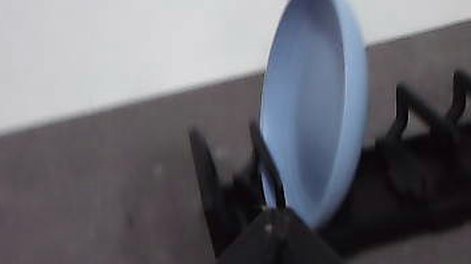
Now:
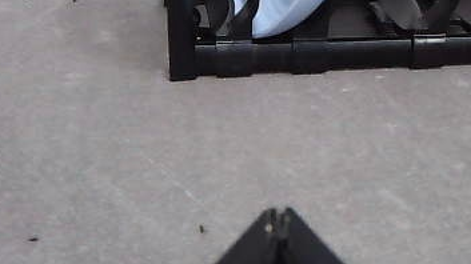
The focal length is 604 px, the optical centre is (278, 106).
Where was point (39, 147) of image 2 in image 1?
out of view
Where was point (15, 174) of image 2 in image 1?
out of view
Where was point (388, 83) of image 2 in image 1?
[416, 254]
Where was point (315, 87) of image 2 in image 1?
out of view
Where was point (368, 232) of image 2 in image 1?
out of view
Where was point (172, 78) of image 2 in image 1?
out of view
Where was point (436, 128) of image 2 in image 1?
out of view
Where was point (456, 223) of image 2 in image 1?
out of view
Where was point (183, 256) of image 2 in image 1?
out of view
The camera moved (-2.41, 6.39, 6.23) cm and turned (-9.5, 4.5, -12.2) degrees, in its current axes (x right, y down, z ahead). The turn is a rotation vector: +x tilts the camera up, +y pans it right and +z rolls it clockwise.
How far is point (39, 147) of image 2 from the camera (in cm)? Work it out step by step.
Match in image 1: out of view, so can't triangulate
Estimated depth ~ 31.9 cm
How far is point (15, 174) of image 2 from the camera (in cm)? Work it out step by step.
Match in image 1: out of view, so can't triangulate
Estimated depth ~ 30.1 cm
